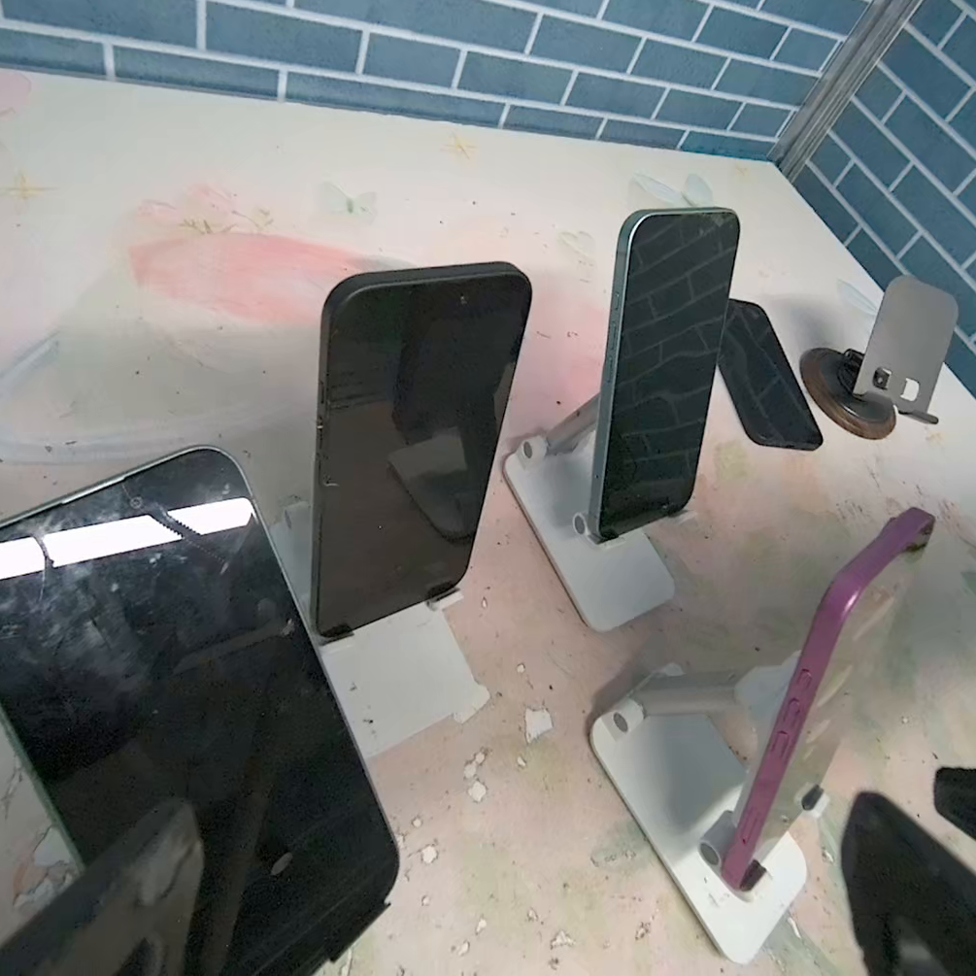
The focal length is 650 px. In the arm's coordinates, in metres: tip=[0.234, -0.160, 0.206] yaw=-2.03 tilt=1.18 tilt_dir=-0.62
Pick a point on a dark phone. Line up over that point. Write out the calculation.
Dark phone: pixel (123, 618)
Spot straight below the gripper: (343, 928)
Offset right in the picture ~ -0.074 m
Offset up in the picture ~ 0.055 m
Picture right, in the arm's axes = (cos(yaw), sin(yaw)) = (cos(-2.03), sin(-2.03)) = (-0.443, -0.896)
Picture up, in the arm's axes = (-sin(yaw), cos(yaw)) = (0.896, -0.443)
Move = offset right * picture right + offset up * picture up = -0.074 * (-0.443, -0.896) + 0.055 * (0.896, -0.443) = (0.082, 0.042) m
Goal = tip + move = (0.234, -0.160) + (0.082, 0.042) = (0.316, -0.118) m
Length of the move = sqrt(0.082**2 + 0.042**2) = 0.092 m
Lined up to begin with (within 0.02 m)? 0.092 >= 0.02, so no
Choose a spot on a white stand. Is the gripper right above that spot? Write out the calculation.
White stand: pixel (401, 678)
Spot straight below the gripper: (343, 928)
Offset right in the picture ~ 0.022 m
Offset up in the picture ~ 0.093 m
Picture right, in the arm's axes = (cos(yaw), sin(yaw)) = (cos(-2.03), sin(-2.03)) = (-0.443, -0.896)
Picture up, in the arm's axes = (-sin(yaw), cos(yaw)) = (0.896, -0.443)
Move = offset right * picture right + offset up * picture up = 0.022 * (-0.443, -0.896) + 0.093 * (0.896, -0.443) = (0.074, -0.061) m
Goal = tip + move = (0.234, -0.160) + (0.074, -0.061) = (0.308, -0.221) m
Length of the move = sqrt(0.074**2 + (-0.061)**2) = 0.096 m
Lined up (within 0.02 m)? 0.096 >= 0.02, so no
